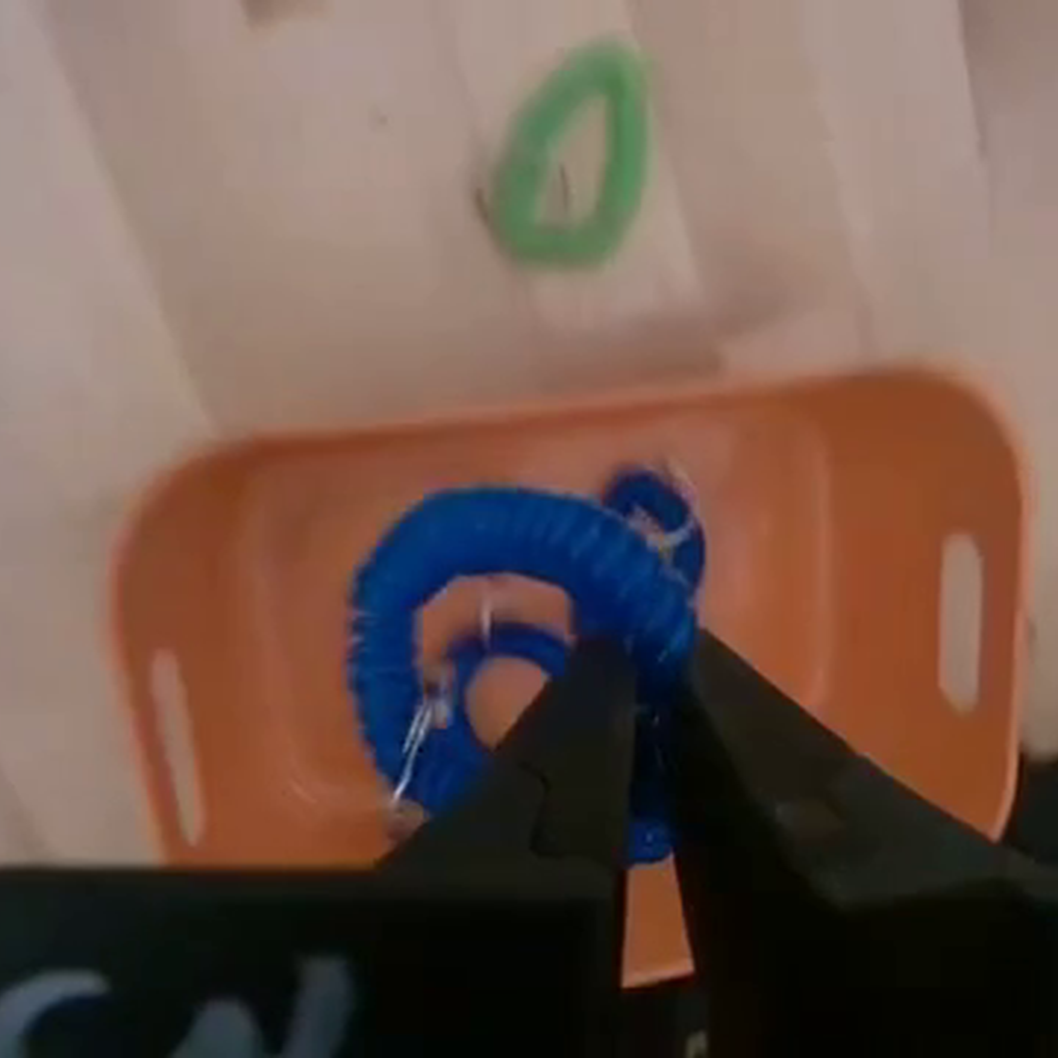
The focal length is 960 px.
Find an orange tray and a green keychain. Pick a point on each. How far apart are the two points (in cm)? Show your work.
Orange tray: at (847, 468), depth ~ 28.3 cm
Green keychain: at (601, 74), depth ~ 25.5 cm
Gap across the image ~ 12.7 cm
Depth gap = 28.3 - 25.5 = 2.8 cm
Straight-line distance = sqrt(gap across the image**2 + depth gap**2) = sqrt(12.7**2 + 2.8**2) = 13.0 cm
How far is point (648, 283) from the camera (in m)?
0.272
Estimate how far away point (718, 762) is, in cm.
8.0
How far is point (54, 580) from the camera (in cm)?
26.2
